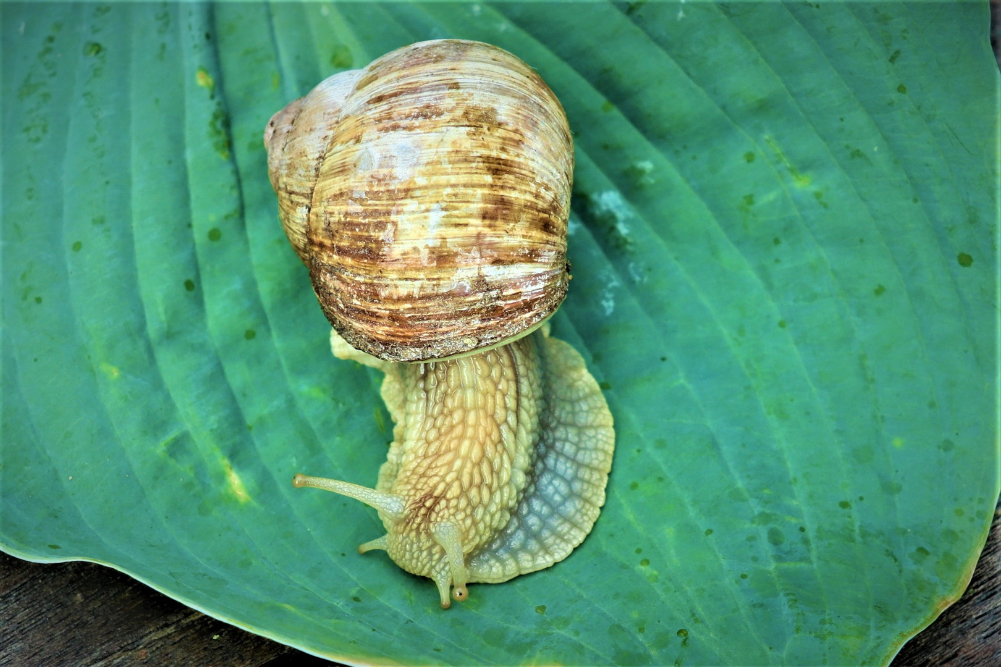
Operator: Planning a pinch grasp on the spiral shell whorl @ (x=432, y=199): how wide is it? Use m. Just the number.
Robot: 0.035
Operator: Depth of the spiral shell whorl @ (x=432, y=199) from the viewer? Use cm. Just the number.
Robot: 12.5
